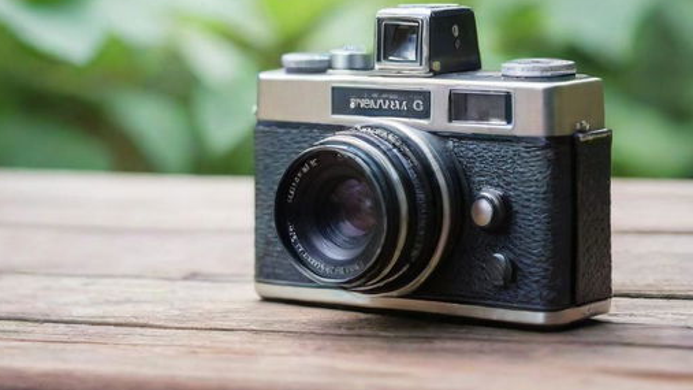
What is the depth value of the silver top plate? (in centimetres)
70.1 centimeters
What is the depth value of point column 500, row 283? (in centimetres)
70.3 centimeters
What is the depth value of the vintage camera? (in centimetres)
70.4 centimeters
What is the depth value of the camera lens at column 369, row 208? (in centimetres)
72.1 centimeters
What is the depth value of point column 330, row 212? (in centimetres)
72.8 centimeters
